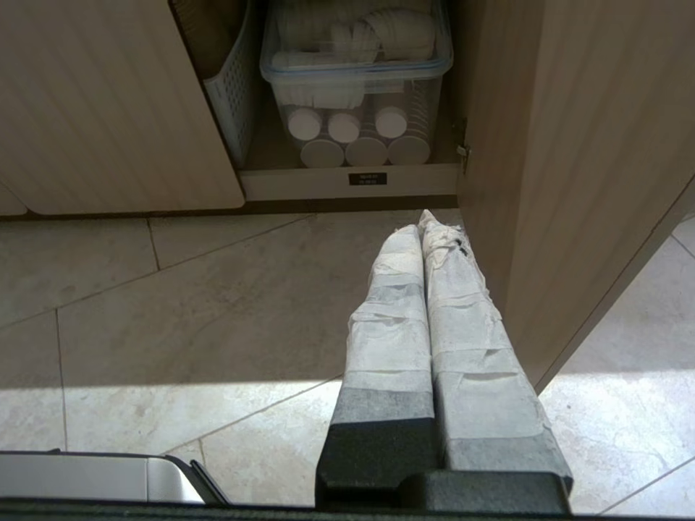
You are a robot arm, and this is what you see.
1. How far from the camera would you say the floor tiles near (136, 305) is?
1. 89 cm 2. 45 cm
1
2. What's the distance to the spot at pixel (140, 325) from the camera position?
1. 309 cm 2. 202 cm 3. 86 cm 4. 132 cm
3
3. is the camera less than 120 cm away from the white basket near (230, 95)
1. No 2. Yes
2
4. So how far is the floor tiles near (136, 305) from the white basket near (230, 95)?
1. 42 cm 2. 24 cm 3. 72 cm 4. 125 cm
1
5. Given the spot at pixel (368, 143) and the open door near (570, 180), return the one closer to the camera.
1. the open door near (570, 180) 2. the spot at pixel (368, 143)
1
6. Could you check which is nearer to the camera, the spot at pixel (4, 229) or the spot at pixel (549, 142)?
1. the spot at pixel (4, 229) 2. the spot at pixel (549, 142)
2
